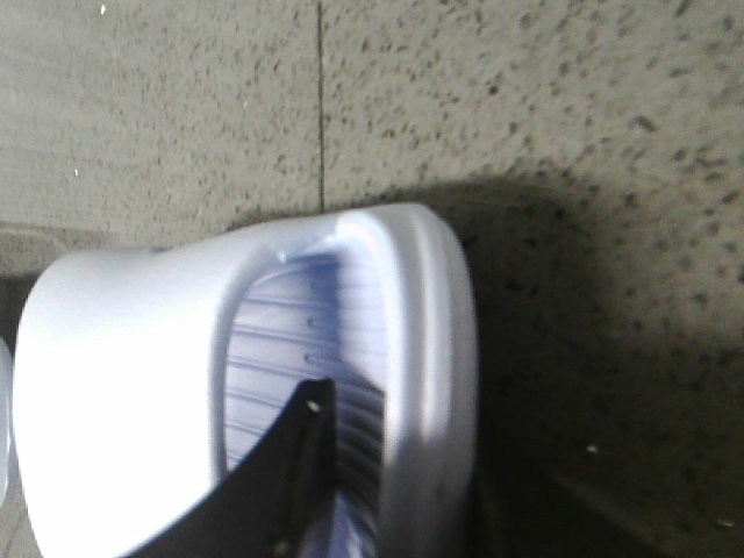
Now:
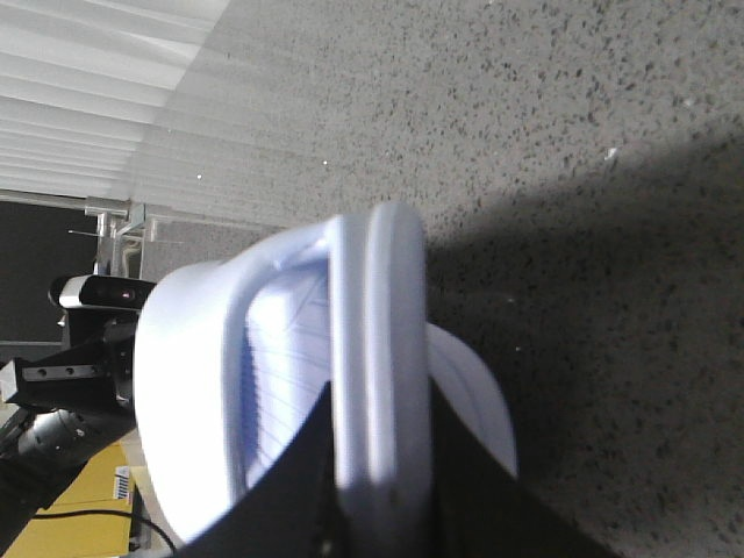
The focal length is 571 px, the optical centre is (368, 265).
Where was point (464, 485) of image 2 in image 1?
on the gripper
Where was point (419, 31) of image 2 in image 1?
[73, 70]
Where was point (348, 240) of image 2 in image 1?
moved
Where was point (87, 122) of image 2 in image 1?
out of view
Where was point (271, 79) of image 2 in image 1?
out of view
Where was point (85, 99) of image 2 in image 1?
out of view
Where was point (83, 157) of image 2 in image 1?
out of view
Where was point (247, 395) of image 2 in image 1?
moved
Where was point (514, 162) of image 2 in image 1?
[124, 192]
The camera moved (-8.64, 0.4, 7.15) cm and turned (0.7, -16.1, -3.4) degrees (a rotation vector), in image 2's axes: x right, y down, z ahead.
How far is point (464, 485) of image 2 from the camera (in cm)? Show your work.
In image 1: it moves with the camera, so can't triangulate
Estimated depth ≈ 7.5 cm
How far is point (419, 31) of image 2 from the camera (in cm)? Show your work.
In image 1: (73, 70)
Lens distortion: small
Corrected for the turn = (73, 70) rotated by (-0.7, 16.1, 3.4) degrees = (266, 84)
Shift in x = 266 - 419 = -153 px
Pixels from centre = 266 - 368 = -102 px
Depth = (focal length × move right - pixels from centre × move ahead) / shift = (571 × (-8.64) - (-102) × 7.15) / (-153) = (-4933.44 - (-729.3)) / (-153) = -4204.14 / (-153) = 27.5 cm
